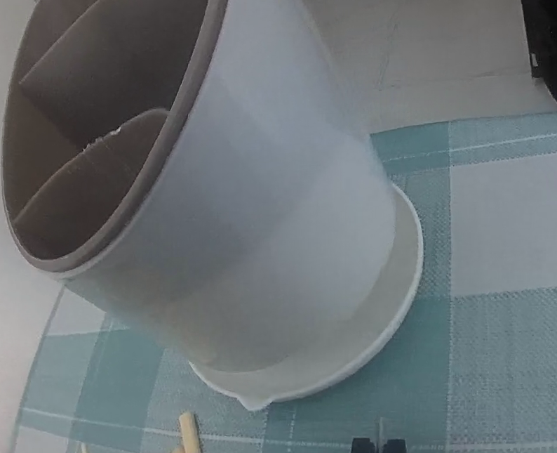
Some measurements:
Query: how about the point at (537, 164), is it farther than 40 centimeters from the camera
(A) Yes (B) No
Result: (B) No
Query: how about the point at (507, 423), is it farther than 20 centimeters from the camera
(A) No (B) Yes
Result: (A) No
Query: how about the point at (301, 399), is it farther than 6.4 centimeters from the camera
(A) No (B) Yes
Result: (B) Yes
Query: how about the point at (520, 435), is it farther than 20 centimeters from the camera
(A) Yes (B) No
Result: (B) No
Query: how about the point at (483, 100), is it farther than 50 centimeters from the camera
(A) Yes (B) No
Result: (A) Yes
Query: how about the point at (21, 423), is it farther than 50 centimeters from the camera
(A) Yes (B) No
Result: (B) No
